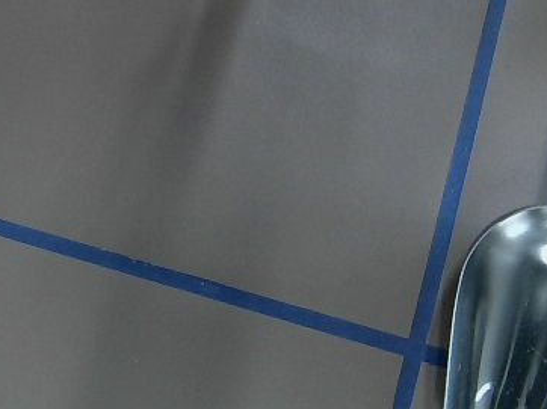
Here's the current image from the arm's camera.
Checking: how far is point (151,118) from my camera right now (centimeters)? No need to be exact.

42 cm

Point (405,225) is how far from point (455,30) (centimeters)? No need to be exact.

12 cm

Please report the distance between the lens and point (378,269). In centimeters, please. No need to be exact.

41 cm

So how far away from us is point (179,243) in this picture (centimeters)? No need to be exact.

41 cm

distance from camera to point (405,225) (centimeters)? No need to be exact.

42 cm

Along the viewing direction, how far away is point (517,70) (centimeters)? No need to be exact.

43 cm

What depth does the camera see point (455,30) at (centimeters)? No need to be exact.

44 cm

